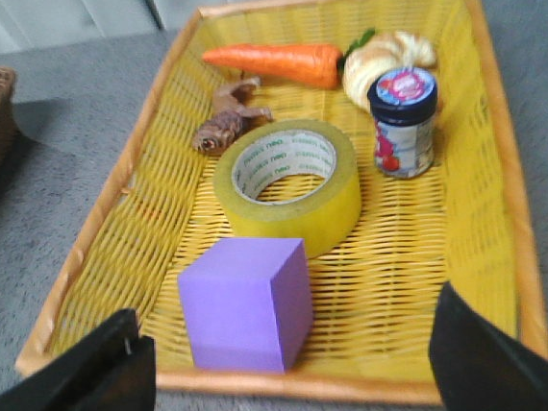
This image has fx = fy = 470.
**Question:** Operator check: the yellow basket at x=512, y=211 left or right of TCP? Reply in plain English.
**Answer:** My answer: right.

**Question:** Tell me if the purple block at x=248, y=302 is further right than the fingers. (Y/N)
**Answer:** N.

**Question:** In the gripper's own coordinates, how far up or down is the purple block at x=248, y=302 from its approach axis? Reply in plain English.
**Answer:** Move 65 mm down.

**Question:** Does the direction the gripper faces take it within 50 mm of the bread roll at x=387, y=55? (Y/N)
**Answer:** N.

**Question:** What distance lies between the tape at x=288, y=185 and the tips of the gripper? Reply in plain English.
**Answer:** I'd put it at 304 mm.

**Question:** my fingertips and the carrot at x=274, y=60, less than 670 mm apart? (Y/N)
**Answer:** Y.

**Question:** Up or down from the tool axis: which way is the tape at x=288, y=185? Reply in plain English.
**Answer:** Shift down.

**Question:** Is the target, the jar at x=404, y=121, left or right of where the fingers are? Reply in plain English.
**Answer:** Right, as far as I can tell.

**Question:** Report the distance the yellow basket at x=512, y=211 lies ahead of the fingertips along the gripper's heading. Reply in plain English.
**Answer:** 166 mm ahead.

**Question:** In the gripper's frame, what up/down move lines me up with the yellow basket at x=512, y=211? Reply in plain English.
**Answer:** You'd move 29 mm down.

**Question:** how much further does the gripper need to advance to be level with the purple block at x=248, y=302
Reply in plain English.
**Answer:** Still 123 mm.

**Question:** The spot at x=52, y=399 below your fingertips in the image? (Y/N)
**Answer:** Y.

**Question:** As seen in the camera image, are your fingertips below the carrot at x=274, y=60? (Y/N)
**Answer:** Y.

